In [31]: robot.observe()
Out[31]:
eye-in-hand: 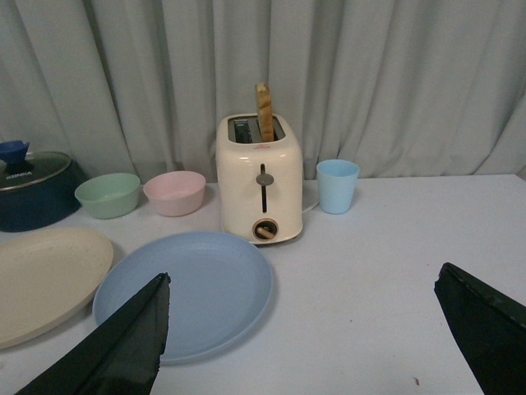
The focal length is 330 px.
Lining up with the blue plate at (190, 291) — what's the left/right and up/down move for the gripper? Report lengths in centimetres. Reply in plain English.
10.8 cm to the left and 25.8 cm down.

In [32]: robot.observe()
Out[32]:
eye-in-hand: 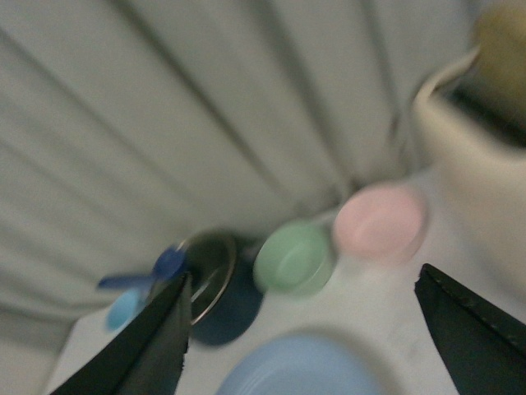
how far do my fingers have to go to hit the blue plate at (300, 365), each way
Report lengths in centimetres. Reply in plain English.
That's 3.7 cm to the right, 30.8 cm down and 17.2 cm forward.

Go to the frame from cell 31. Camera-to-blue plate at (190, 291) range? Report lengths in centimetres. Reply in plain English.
Approximately 44.5 cm.

